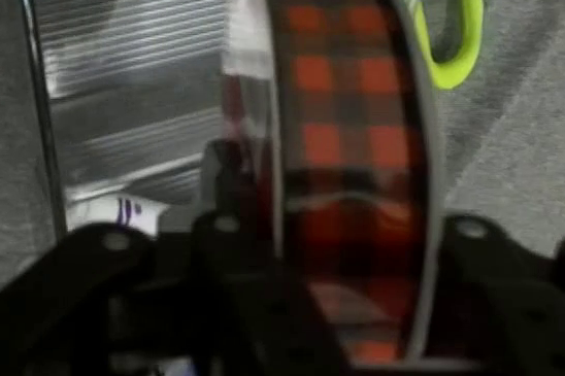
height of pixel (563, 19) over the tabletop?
0.0 centimetres
